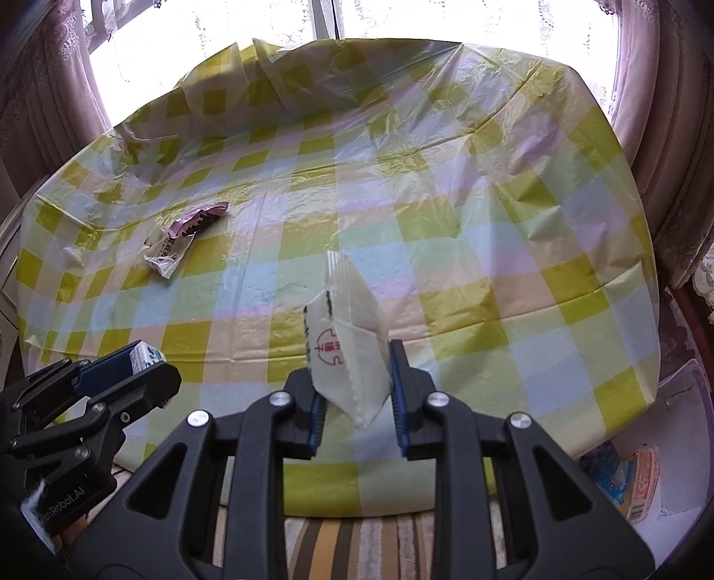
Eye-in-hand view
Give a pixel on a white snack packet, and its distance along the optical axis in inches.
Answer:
<348, 344>, 3.3 inches
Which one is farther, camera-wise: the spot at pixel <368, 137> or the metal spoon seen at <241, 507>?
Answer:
Not visible
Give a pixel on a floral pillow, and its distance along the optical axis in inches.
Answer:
No floral pillow in this image
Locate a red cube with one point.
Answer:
Can't see any red cube
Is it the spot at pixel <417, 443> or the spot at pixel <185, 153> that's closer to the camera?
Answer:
spot at pixel <417, 443>
